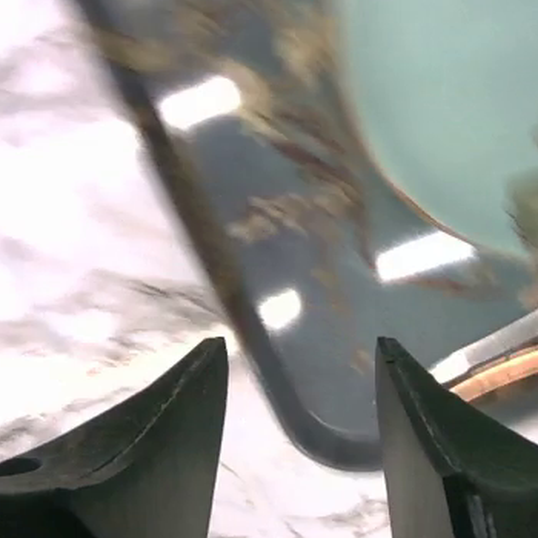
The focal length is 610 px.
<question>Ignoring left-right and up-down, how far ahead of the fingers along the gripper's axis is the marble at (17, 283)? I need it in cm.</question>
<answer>10.0 cm</answer>
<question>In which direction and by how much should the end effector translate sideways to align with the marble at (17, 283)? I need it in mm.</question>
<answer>left: 139 mm</answer>
